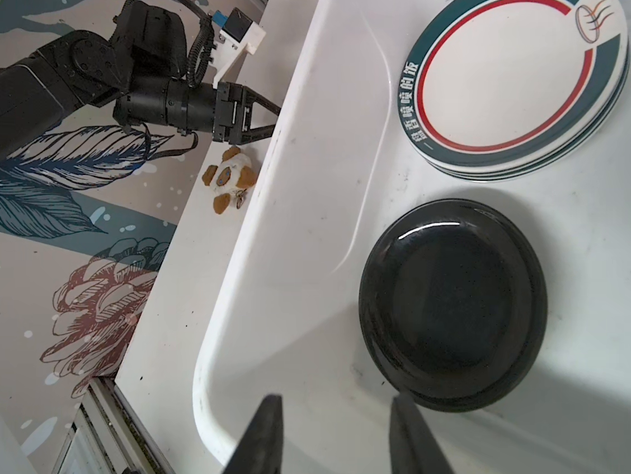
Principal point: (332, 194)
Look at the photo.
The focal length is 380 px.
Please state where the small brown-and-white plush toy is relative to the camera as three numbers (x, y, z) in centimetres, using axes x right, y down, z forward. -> (-14.4, -2.4, 52.5)
